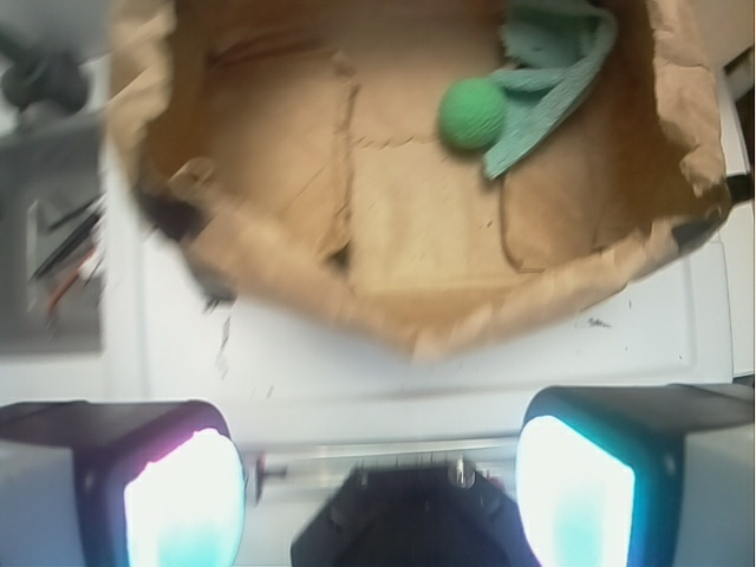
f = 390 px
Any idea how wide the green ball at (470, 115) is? 38 millimeters
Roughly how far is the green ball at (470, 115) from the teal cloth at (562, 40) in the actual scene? 75 millimeters
